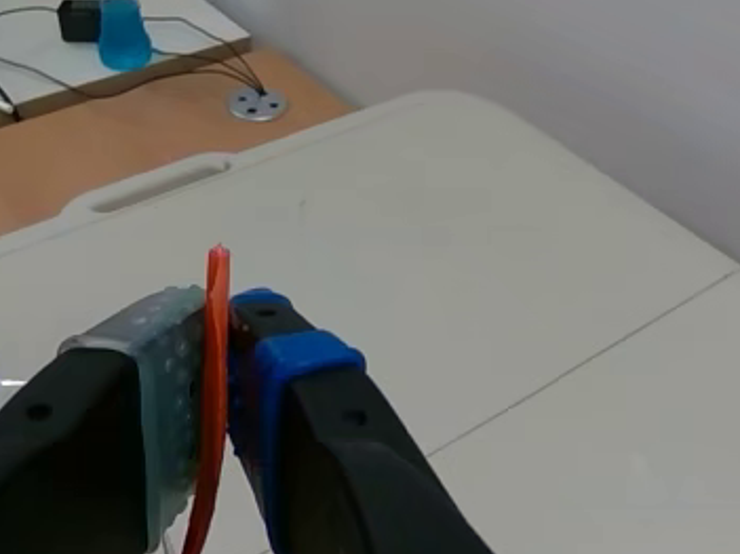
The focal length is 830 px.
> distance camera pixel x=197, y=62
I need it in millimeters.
Looks like 1087 millimeters.
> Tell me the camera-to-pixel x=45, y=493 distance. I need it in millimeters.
It's roughly 79 millimeters from the lens.
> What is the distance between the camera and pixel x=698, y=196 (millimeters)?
Roughly 702 millimeters.
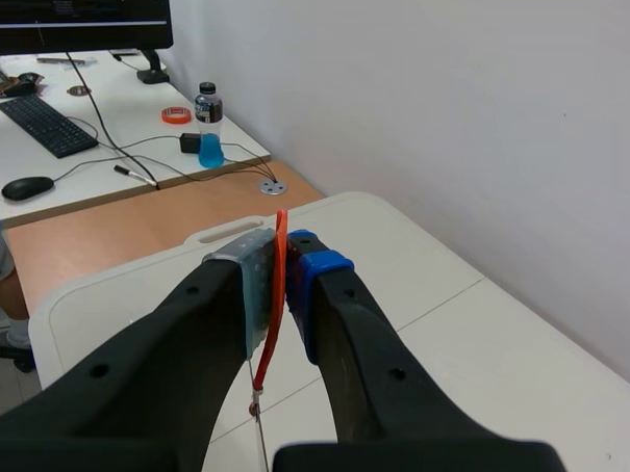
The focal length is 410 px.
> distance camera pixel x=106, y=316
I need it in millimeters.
Looks like 474 millimeters.
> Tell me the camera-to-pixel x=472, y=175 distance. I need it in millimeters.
It's roughly 703 millimeters from the lens.
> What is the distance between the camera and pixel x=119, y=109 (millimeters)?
Roughly 1328 millimeters.
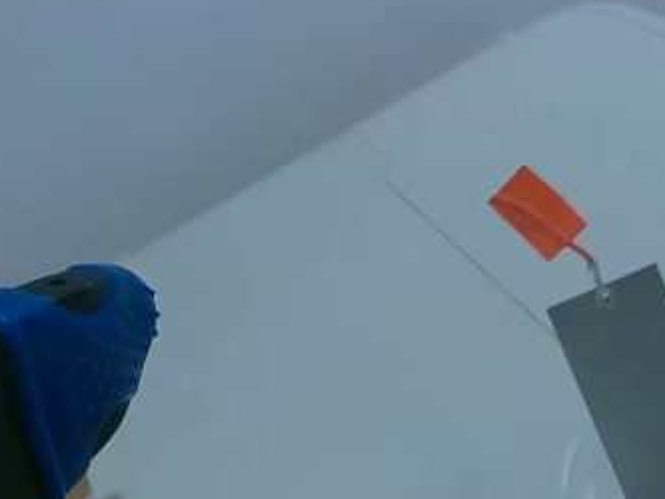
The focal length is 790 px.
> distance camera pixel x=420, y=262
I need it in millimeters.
Looks like 529 millimeters.
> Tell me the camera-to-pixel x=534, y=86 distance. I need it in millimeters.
It's roughly 636 millimeters from the lens.
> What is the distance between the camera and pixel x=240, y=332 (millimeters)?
Roughly 535 millimeters.
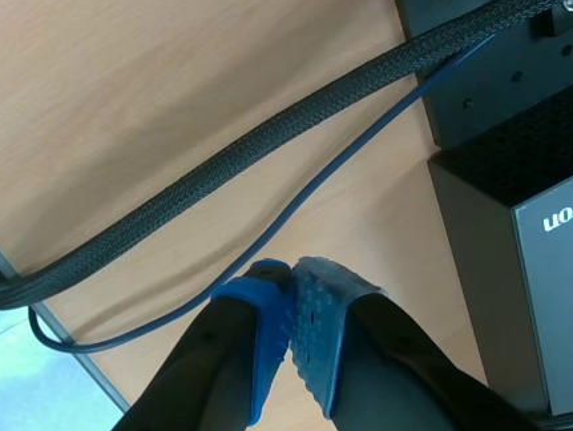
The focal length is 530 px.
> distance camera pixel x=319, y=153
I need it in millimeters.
Looks like 284 millimeters.
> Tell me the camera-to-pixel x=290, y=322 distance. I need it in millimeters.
It's roughly 127 millimeters from the lens.
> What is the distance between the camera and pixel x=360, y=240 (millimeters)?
Roughly 314 millimeters.
